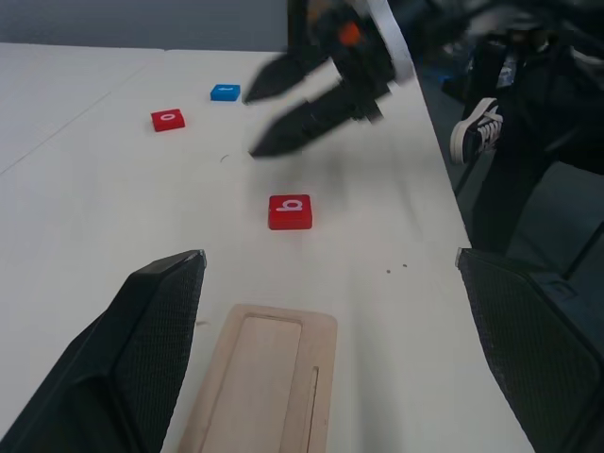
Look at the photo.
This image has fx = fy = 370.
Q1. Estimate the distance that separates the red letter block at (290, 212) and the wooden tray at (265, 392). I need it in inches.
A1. Taking depth into account, the red letter block at (290, 212) and the wooden tray at (265, 392) are 5.1 inches apart.

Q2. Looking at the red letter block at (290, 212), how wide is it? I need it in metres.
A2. A grasp on the red letter block at (290, 212) requires a jaw opening of about 0.030 metres.

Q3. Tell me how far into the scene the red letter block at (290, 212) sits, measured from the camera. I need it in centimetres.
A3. The distance from the camera to the red letter block at (290, 212) is 26.6 centimetres.

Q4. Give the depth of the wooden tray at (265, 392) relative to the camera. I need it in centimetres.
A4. In this image, the depth of the wooden tray at (265, 392) is roughly 17.1 centimetres.

